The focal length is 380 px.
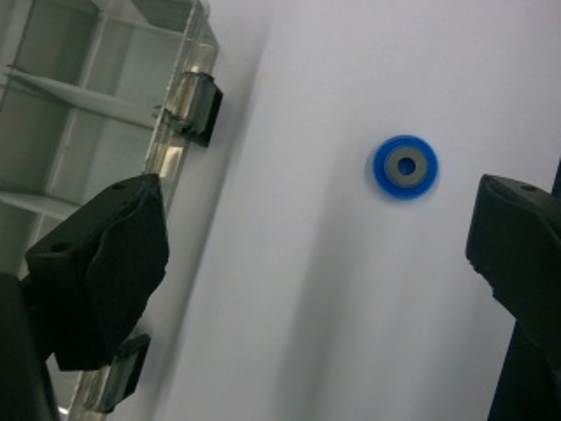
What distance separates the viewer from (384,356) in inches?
6.70

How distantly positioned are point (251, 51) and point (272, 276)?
10.8 cm

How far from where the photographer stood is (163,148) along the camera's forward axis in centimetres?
15.1

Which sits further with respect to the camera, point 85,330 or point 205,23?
point 205,23

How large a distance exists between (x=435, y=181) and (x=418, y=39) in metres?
0.068

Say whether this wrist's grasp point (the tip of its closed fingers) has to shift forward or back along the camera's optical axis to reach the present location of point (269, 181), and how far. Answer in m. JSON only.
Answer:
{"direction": "forward", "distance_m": 0.073}

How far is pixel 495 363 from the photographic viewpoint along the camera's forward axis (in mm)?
165

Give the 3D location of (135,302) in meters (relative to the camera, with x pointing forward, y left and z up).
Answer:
(0.081, 0.030, -0.019)

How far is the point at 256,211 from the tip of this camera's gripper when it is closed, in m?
0.075

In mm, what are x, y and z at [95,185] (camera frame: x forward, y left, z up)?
(188, 90, 12)

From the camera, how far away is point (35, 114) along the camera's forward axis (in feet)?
0.556

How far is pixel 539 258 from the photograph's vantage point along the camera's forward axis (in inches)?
2.82

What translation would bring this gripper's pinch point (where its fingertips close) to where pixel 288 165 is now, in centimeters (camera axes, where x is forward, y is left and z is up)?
(7.2, 0.4, 1.6)

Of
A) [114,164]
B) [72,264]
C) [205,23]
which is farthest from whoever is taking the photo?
[114,164]

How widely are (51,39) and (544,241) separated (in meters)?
0.194

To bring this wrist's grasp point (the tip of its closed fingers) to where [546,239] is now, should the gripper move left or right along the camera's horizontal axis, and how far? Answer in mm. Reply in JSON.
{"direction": "right", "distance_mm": 42}

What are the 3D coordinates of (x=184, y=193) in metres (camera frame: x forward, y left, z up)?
(0.184, 0.046, 0.008)

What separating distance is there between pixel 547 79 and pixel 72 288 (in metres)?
0.203

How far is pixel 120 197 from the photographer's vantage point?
8.4 centimetres

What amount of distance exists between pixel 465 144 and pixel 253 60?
0.352ft

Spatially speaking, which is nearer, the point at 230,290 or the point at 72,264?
the point at 72,264

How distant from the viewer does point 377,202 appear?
174 millimetres

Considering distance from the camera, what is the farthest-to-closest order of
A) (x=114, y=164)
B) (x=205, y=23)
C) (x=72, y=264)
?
(x=114, y=164), (x=205, y=23), (x=72, y=264)

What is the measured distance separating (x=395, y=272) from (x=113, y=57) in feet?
0.564

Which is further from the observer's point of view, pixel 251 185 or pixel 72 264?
pixel 251 185

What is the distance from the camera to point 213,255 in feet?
0.594

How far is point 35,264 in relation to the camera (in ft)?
0.209
